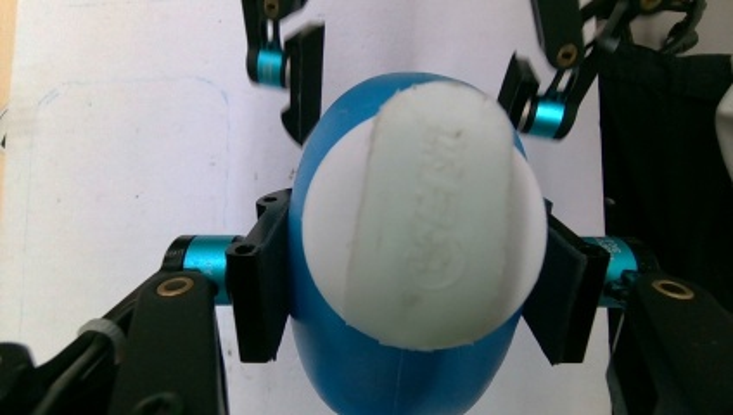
- How far back from the lens is the white cap seen at (x=424, y=215)?
- Roughly 6 centimeters.
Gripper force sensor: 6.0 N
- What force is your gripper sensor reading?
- My gripper force sensor reads 6.0 N.
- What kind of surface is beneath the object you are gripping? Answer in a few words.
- A flat white surface
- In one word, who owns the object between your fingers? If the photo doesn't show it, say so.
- Unknown
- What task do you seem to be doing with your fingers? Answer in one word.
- Grasping
